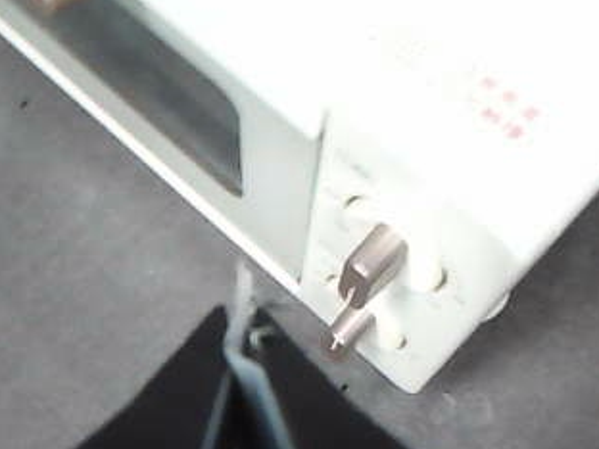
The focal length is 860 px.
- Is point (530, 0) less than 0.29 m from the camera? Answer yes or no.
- yes
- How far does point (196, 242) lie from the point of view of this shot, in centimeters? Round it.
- 42 cm
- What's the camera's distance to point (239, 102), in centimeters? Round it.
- 27 cm
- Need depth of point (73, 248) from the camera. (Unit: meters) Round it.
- 0.41 m
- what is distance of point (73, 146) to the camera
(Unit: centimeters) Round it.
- 43 cm
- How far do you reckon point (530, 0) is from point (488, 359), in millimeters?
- 210 mm
